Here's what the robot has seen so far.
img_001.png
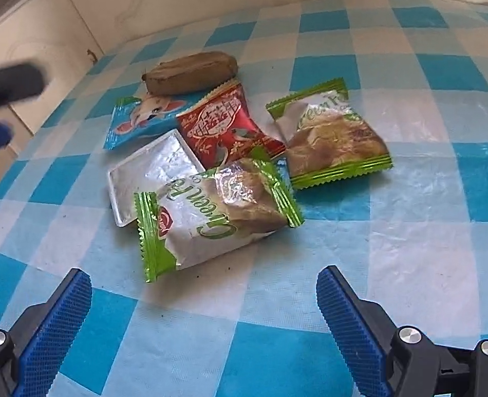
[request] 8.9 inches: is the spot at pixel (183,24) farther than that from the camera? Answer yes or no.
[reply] Yes.
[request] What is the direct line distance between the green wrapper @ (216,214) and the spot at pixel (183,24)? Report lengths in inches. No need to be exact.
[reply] 15 inches.
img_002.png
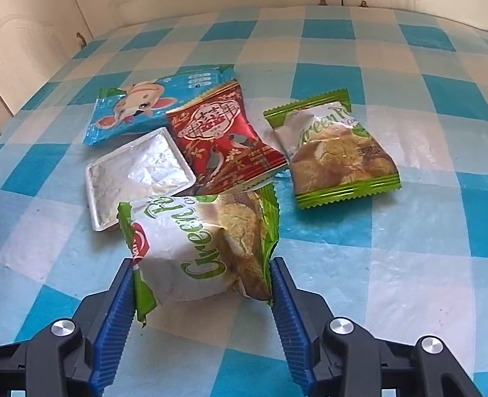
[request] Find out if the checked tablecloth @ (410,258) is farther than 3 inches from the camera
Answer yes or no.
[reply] Yes.
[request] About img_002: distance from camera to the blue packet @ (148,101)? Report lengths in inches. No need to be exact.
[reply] 9 inches.
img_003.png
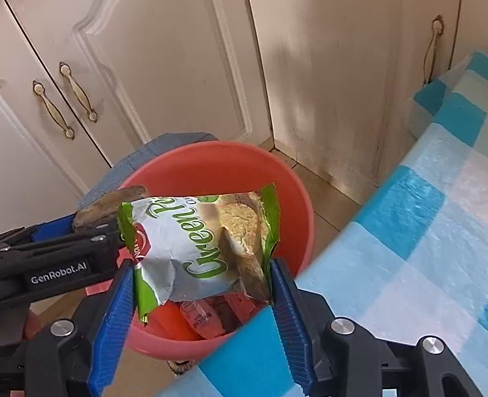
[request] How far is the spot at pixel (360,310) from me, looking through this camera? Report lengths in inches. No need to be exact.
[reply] 6 inches.
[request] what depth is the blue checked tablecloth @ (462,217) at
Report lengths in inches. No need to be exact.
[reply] 6 inches.
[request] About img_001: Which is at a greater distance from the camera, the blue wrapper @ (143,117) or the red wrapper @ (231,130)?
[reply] The blue wrapper.
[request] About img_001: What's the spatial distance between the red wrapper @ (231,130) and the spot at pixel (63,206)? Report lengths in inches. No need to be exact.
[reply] 6 inches.
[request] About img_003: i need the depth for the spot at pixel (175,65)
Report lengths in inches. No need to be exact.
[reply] 22 inches.
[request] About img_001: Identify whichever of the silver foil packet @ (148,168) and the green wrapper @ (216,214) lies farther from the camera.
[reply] The silver foil packet.
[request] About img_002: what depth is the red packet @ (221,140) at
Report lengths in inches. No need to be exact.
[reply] 7 inches.
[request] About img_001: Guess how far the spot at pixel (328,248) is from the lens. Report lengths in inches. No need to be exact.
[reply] 6 inches.
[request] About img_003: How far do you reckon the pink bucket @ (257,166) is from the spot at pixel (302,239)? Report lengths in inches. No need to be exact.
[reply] 4 inches.
